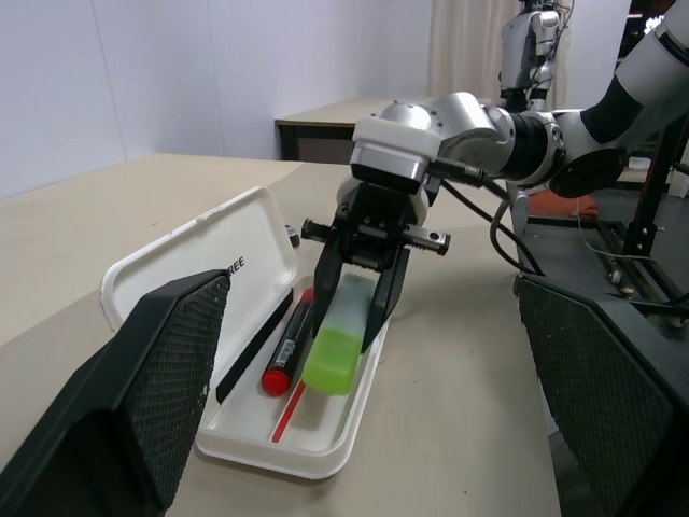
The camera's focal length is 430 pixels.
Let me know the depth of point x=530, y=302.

Approximately 96 mm.

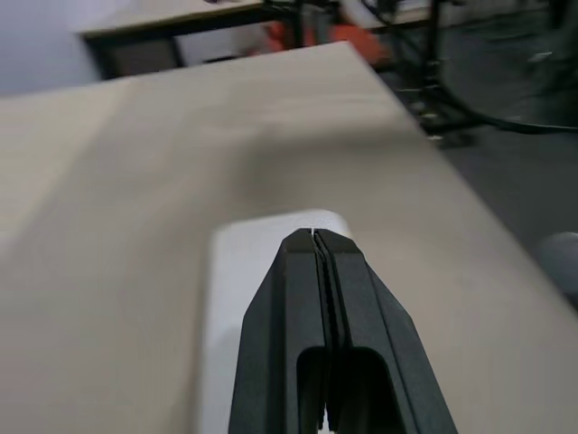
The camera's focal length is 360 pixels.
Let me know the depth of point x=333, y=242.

Approximately 83 mm.

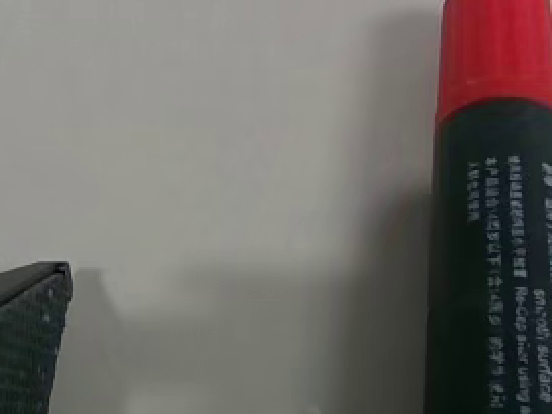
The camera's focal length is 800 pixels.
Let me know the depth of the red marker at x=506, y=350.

Approximately 80 mm.

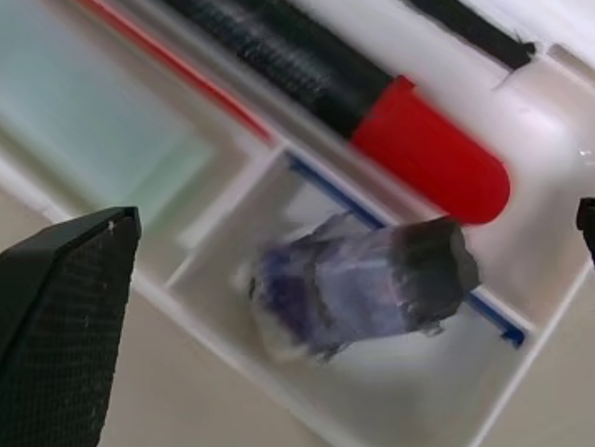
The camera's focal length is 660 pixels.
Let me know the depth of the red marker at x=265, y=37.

Approximately 143 mm.

